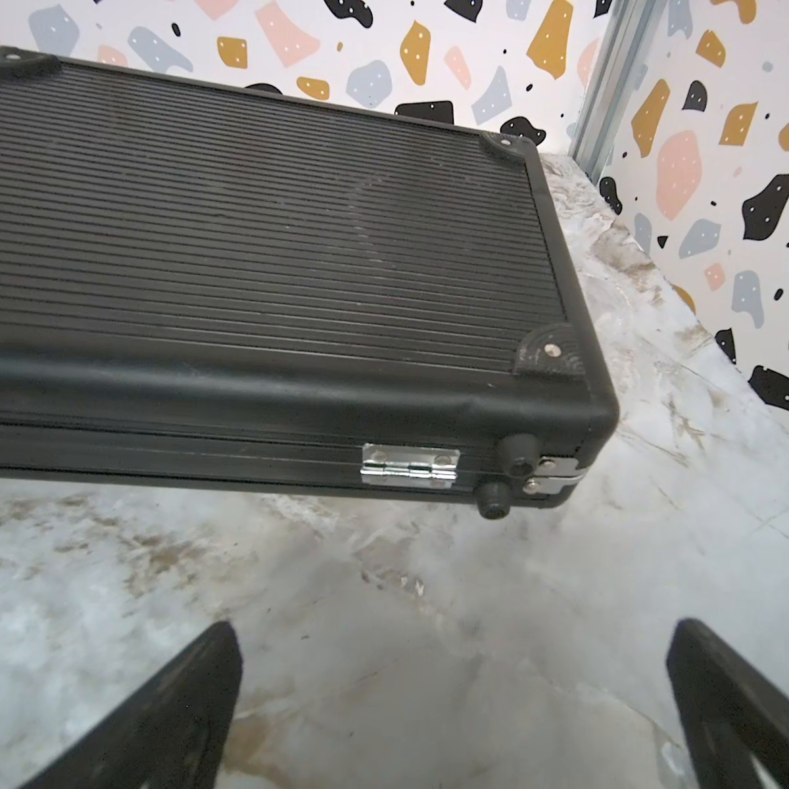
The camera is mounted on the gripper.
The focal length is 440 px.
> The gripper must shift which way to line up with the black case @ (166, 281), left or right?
Left
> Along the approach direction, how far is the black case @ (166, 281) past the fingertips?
About 8.3 centimetres
